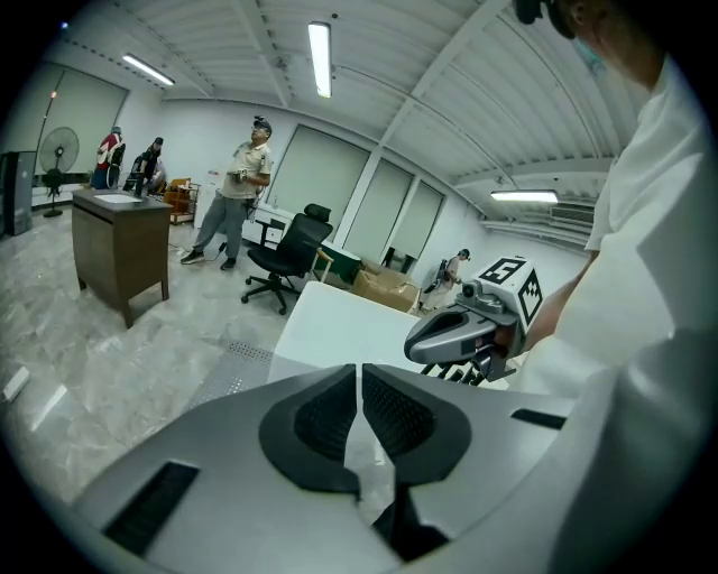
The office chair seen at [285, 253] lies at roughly 1777 mm from the camera.
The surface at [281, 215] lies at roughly 2525 mm from the camera.
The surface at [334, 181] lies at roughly 2910 mm from the camera.
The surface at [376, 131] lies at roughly 2387 mm from the camera.
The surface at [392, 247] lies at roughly 3441 mm from the camera.
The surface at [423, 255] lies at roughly 3509 mm from the camera.
